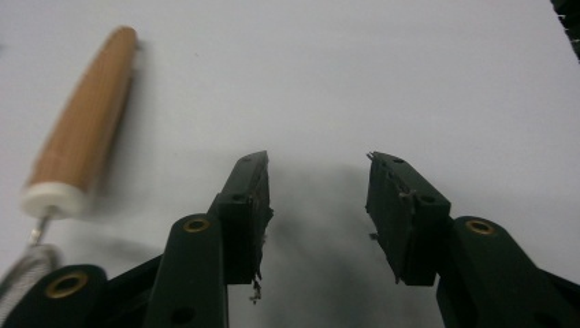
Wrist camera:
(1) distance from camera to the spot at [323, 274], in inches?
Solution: 4.5
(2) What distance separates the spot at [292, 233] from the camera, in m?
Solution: 0.123
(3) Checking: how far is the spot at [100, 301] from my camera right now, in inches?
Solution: 2.1
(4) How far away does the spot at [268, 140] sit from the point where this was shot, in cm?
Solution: 14.0
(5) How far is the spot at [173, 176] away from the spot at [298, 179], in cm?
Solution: 5.6
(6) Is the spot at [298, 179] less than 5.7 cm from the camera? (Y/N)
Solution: N.
